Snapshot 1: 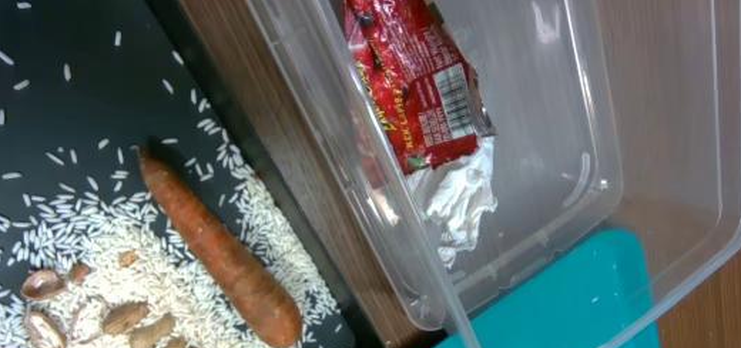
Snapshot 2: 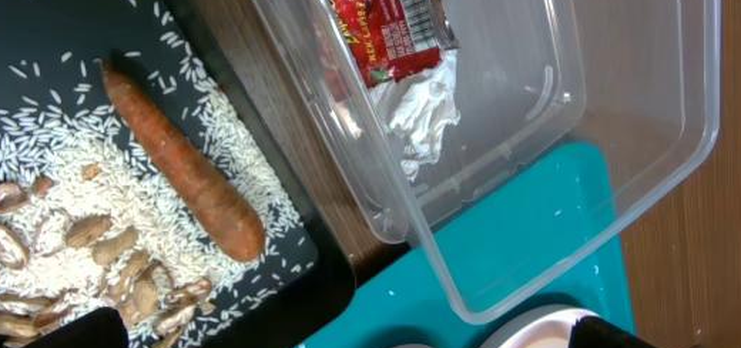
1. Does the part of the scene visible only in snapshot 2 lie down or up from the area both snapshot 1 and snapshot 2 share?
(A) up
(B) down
B
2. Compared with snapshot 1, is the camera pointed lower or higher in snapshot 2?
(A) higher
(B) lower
B
